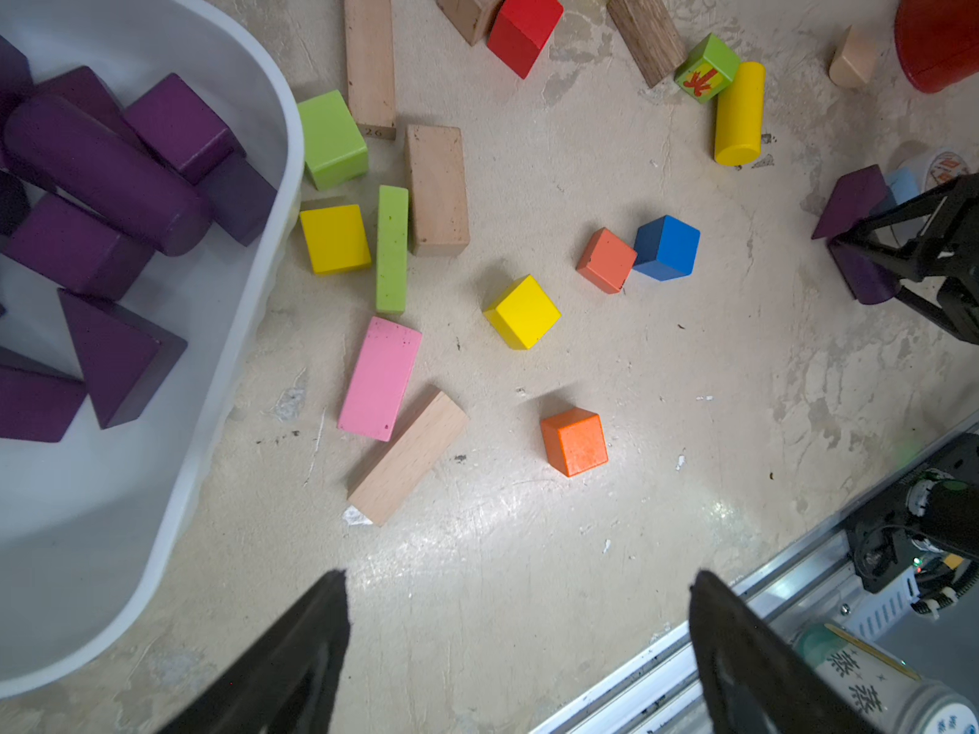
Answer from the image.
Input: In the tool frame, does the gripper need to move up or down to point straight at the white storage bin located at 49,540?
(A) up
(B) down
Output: B
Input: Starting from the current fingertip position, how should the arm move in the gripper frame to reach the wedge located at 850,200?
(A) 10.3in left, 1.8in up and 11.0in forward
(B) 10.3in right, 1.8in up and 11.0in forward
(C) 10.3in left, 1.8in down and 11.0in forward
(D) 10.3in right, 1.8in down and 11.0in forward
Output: B
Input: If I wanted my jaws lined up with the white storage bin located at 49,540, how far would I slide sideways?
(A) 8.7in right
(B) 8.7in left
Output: B
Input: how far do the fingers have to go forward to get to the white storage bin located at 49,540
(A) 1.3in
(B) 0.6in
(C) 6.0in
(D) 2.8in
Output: D
